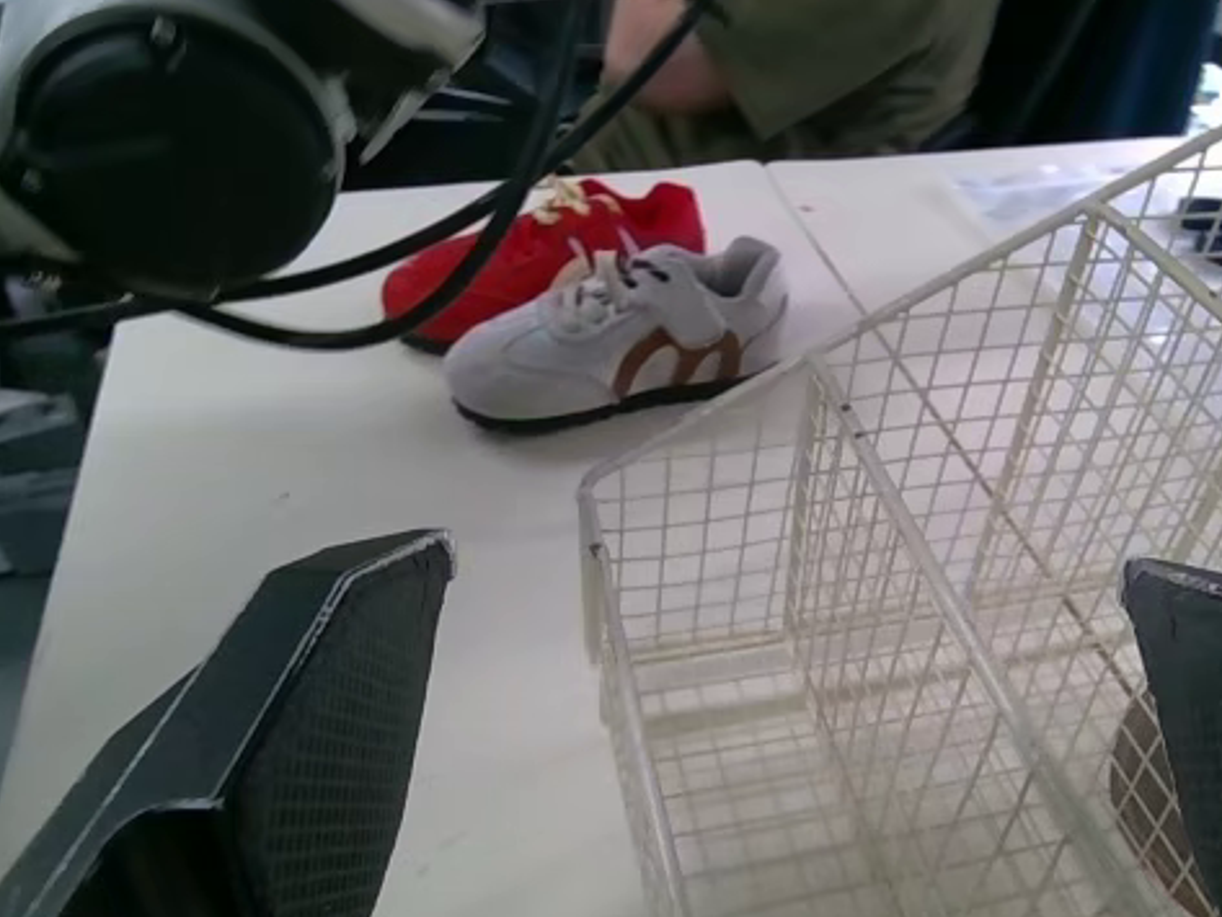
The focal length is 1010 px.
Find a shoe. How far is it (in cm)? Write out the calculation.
Location: (662, 326)
Endpoints: (445, 368), (787, 298)
Span in pixels = √((787 − 445)² + (368 − 298)²) = 349 px
Real span ≈ 16.8 cm
Depth = focal length × real span ÷ span in pixels = 1010 × 16.8 ÷ 349 = 48.6 cm
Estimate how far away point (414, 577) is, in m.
0.092
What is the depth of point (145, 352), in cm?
50.2
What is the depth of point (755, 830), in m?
0.296
